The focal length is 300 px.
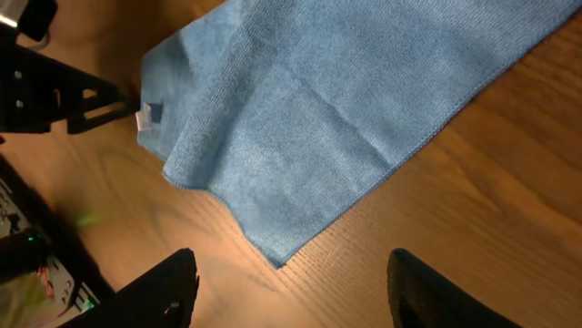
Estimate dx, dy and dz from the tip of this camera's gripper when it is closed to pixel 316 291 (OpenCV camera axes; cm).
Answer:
(2.6, 8.1, 17.1)

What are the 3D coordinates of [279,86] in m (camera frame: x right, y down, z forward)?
(-0.007, -0.066, 0.253)

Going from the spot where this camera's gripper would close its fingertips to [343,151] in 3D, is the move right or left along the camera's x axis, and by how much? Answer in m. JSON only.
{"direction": "right", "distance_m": 0.044}

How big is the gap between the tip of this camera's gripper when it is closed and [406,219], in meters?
0.157

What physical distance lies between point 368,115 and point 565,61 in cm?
11.6

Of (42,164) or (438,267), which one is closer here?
(438,267)

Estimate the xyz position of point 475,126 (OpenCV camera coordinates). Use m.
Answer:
(0.124, -0.024, 0.195)

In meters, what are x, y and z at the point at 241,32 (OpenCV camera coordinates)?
(-0.037, -0.102, 0.230)

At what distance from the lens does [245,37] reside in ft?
0.760

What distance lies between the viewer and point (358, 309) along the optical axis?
250 millimetres

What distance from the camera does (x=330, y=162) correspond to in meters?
0.243

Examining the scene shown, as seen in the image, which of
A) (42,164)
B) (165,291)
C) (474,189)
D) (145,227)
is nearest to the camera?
(165,291)

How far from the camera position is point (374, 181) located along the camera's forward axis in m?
0.229

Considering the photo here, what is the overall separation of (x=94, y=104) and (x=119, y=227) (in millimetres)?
196

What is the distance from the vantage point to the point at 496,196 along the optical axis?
194mm

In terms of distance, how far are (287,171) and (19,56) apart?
8.59 inches

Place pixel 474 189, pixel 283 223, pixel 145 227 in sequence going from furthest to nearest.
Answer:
1. pixel 145 227
2. pixel 283 223
3. pixel 474 189

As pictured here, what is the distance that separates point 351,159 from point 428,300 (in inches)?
6.44

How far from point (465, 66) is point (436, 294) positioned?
17.2 centimetres

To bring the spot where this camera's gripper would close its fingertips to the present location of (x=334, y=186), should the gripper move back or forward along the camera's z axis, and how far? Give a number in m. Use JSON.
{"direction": "forward", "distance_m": 0.150}

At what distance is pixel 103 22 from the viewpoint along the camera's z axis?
0.346m

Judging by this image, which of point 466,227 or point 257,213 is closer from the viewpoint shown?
point 466,227

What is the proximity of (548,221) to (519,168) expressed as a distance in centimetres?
3.7

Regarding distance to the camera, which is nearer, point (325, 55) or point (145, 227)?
point (325, 55)

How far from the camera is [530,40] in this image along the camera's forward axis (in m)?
0.174

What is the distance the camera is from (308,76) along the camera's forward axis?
0.788 ft

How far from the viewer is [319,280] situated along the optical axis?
264 millimetres
